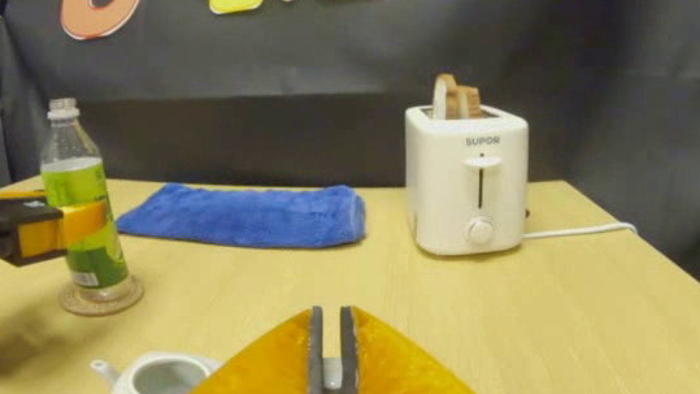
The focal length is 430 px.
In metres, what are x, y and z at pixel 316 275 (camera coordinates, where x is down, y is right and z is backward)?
(0.095, -0.035, -0.434)

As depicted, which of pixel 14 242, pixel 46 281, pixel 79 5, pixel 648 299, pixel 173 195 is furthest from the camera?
pixel 79 5

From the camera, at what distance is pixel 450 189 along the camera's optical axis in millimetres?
426

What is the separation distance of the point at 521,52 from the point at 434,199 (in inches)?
12.40

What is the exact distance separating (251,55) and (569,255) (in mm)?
597

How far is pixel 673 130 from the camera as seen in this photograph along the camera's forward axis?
50.8 centimetres

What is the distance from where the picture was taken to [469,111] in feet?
1.569

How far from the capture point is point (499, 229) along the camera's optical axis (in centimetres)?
43.4

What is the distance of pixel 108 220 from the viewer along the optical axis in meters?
0.332

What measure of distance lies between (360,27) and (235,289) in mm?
475

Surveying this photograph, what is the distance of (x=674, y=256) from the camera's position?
1.824 feet

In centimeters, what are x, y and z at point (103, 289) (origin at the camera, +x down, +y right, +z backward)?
(11.0, -23.1, -33.7)

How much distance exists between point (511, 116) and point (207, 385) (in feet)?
1.474

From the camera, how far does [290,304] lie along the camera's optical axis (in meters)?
0.376

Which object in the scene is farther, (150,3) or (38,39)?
(38,39)

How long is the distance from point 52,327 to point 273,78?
1.777 feet

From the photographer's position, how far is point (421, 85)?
609 millimetres

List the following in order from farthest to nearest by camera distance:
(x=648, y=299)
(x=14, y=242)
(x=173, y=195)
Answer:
(x=173, y=195) > (x=648, y=299) > (x=14, y=242)

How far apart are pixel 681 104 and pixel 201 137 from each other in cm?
83.9

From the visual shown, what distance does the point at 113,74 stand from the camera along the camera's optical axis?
0.731 metres

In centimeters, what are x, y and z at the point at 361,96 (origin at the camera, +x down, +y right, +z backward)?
(-17.8, 1.9, -63.6)

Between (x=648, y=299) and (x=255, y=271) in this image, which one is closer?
(x=648, y=299)

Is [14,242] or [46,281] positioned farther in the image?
[46,281]
